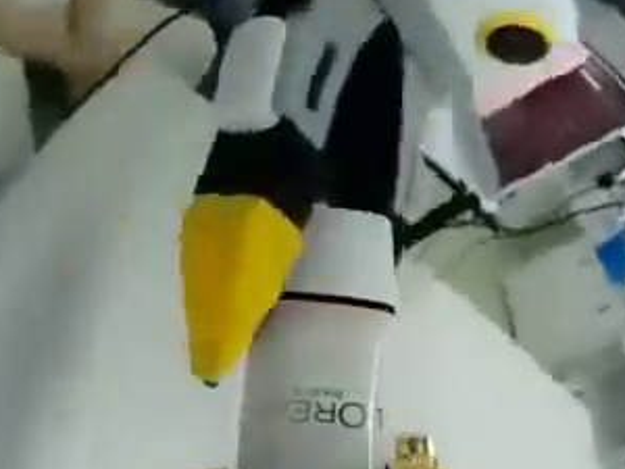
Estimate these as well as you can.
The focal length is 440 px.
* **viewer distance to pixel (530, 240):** 118 inches
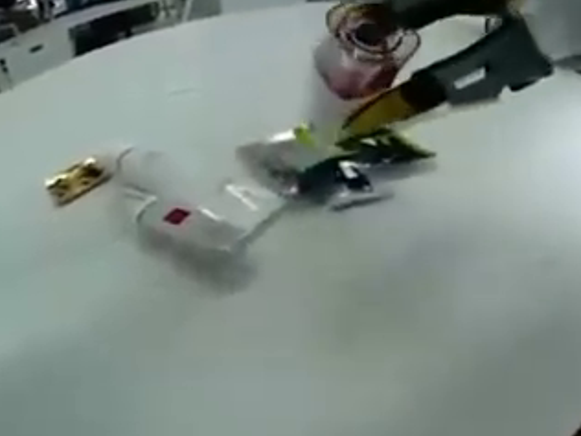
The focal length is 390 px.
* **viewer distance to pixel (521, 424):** 6 inches
